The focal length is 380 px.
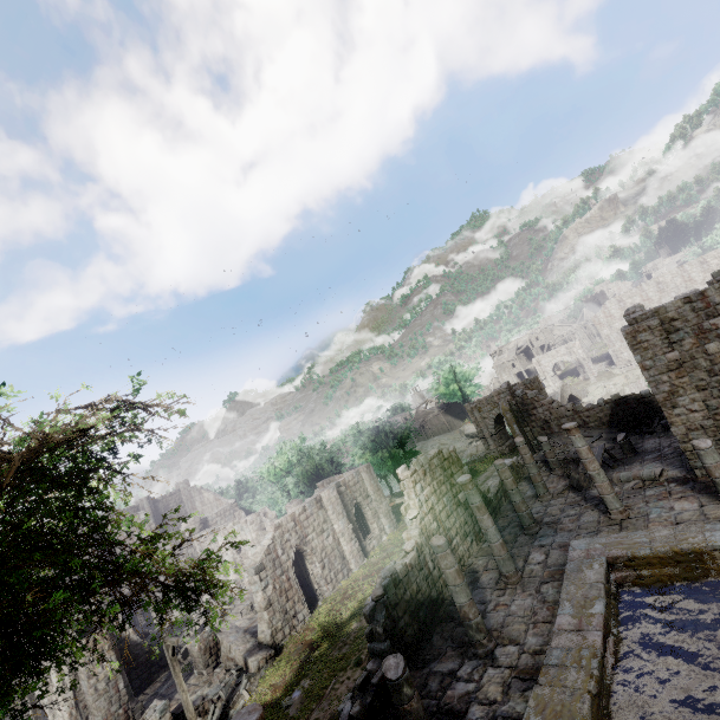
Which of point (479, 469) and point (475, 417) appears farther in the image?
point (475, 417)

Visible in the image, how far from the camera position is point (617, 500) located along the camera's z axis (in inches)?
581

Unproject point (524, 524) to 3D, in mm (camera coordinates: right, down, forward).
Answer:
(7240, 7293, 16740)

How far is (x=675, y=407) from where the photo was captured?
15334 millimetres

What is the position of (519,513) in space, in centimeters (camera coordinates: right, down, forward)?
(707, 686, 1683)

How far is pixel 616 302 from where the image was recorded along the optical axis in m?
57.4

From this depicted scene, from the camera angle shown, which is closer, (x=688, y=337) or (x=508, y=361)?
(x=688, y=337)

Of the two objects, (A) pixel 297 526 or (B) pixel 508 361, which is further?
(B) pixel 508 361

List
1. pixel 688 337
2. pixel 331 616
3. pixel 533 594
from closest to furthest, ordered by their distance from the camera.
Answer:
pixel 533 594 < pixel 688 337 < pixel 331 616

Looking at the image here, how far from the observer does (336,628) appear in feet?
66.0

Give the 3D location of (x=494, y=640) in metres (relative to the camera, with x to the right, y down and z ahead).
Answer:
(4.09, 8.55, 11.50)

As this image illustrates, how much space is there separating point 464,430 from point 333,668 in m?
57.5

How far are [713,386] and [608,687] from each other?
1194cm

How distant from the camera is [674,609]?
10077mm

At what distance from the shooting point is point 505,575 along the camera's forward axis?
1391cm

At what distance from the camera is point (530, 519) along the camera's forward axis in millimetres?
16666

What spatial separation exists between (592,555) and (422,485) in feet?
21.3

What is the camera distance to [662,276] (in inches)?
2107

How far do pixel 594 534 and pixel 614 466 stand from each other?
270 inches

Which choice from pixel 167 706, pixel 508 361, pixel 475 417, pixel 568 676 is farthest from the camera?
pixel 508 361

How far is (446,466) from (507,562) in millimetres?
5350

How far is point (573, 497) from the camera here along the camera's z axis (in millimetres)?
18595

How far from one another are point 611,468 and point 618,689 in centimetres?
1351
